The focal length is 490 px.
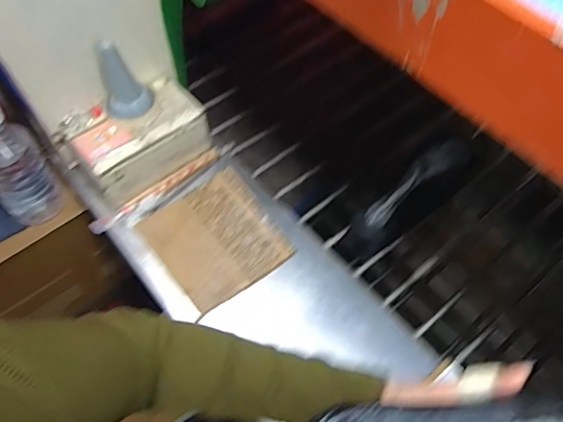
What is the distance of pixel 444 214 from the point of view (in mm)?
1031

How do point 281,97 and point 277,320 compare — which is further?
point 281,97

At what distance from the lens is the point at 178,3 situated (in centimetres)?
75.6

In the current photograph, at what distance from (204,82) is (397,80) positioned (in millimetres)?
394

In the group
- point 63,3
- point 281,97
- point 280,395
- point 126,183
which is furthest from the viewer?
point 281,97

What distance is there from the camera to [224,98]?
1.005 meters

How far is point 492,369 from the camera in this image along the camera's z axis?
34.0 centimetres

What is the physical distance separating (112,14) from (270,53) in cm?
43.1

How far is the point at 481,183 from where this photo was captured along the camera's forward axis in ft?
3.293

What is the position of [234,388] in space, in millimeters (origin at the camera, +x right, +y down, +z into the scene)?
(-37, 140, 391)

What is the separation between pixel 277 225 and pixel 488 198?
495 millimetres

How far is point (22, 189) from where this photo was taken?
2.779 ft

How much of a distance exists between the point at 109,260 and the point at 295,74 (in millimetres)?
558

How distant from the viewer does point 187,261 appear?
745 millimetres

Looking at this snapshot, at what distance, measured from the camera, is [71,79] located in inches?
30.18

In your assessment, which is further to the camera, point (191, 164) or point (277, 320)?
point (191, 164)

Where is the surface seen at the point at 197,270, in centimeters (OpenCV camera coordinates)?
(-12.5, 8.9, 73.5)

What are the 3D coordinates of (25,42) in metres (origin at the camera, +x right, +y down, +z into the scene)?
(-0.351, -0.231, 0.681)

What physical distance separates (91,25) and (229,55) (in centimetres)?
41.6

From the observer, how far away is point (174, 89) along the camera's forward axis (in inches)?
32.59

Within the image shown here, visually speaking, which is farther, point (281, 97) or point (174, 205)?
point (281, 97)

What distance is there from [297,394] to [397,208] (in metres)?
0.447

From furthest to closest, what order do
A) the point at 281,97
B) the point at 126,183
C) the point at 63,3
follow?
1. the point at 281,97
2. the point at 126,183
3. the point at 63,3
